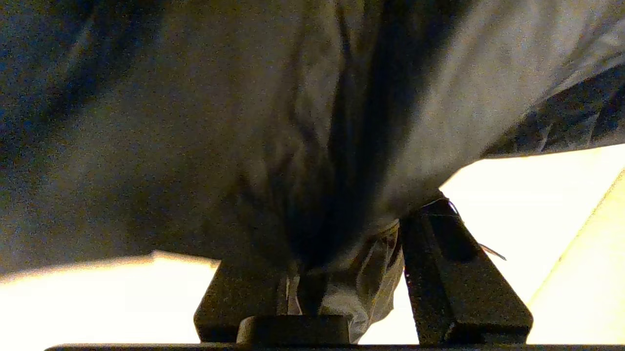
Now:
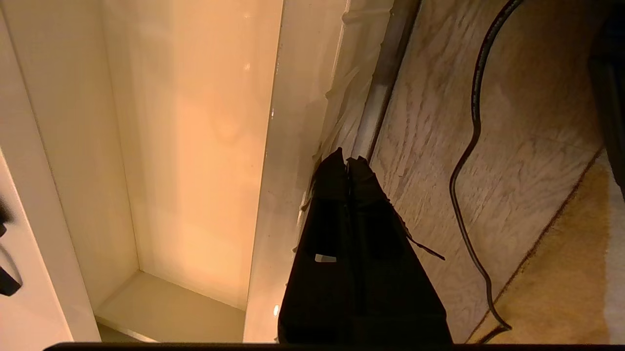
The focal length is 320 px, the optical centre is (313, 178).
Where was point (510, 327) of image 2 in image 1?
out of view
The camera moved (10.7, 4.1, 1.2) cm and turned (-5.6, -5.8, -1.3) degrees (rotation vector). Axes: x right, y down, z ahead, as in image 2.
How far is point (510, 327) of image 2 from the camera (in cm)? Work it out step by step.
Same point in image 1: out of view, so can't triangulate
Estimated depth ≈ 62.8 cm
